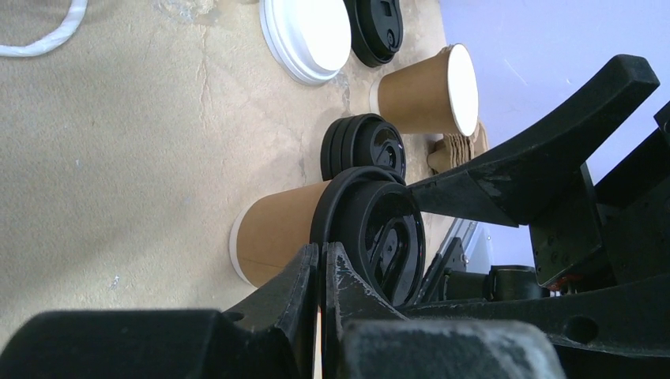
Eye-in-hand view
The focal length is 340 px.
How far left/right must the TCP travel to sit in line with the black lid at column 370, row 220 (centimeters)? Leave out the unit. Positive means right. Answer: 2.3
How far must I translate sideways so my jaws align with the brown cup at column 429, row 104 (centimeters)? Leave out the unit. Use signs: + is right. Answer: 9.2
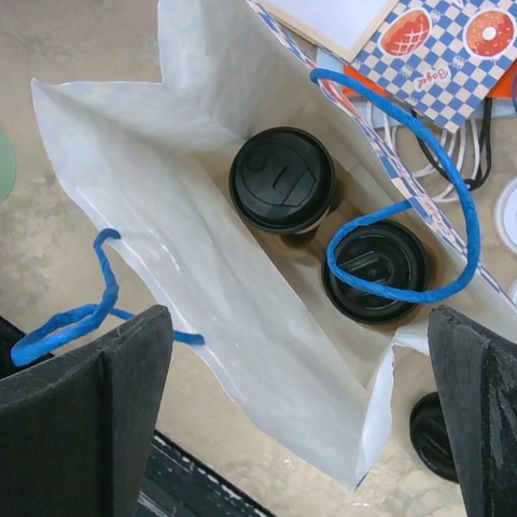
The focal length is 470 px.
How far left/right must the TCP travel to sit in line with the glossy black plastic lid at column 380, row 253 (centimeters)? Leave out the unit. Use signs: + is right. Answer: 6.2
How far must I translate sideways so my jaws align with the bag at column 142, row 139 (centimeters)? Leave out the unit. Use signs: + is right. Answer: -12.0
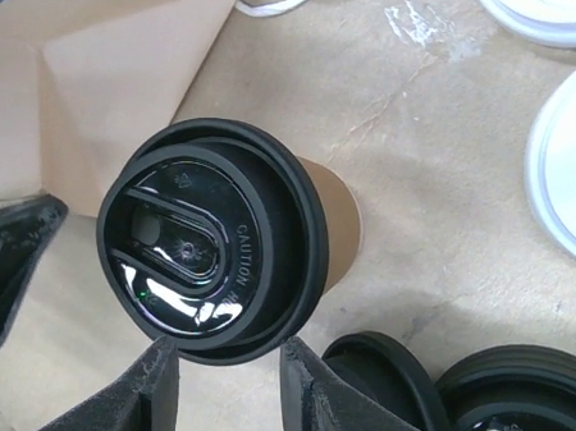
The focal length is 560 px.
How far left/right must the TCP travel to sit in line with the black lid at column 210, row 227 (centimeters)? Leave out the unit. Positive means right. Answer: -0.6
